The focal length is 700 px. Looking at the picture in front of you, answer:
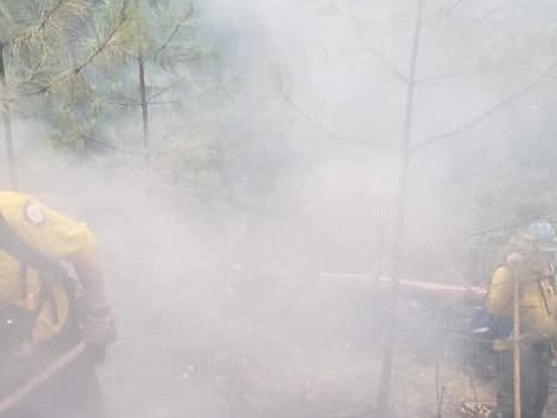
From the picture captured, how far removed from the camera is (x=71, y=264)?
372 centimetres

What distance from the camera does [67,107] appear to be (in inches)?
253

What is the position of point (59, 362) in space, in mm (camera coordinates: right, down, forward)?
(-1180, 829, 3725)

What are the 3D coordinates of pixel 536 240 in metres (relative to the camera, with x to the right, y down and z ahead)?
(2.03, 0.26, 5.51)

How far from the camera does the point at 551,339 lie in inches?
215

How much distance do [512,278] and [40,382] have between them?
143 inches

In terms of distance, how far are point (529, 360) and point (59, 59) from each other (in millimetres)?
4663

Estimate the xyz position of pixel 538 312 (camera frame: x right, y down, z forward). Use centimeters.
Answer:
(205, 82, 545)

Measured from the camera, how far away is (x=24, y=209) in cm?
360

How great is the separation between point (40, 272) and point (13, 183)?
2.73 metres

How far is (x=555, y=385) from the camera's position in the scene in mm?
7293

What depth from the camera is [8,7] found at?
5788 millimetres

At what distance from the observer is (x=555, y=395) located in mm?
7061

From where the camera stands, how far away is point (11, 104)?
229 inches

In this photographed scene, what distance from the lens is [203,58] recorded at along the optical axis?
7.72m
